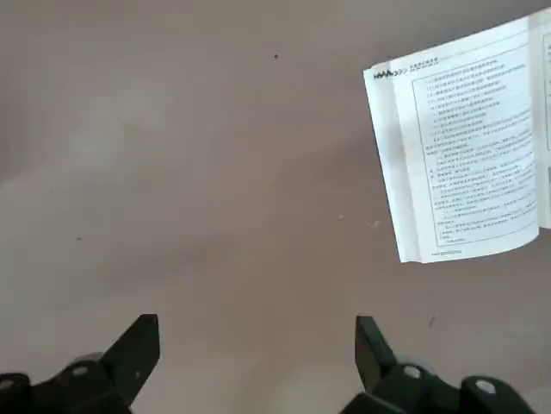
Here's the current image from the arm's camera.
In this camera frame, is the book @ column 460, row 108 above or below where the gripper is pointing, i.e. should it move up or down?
Up
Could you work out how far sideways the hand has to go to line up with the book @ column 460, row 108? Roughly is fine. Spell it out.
Nineteen centimetres to the right
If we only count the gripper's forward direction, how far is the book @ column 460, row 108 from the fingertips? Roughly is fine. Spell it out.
Twenty centimetres
